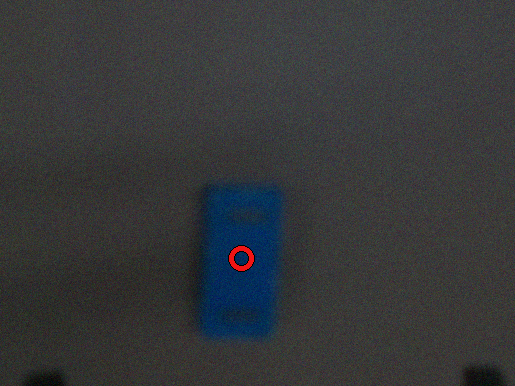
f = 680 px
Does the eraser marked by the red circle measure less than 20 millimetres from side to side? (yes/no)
no
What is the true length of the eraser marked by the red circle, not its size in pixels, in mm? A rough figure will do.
approximately 110 millimetres
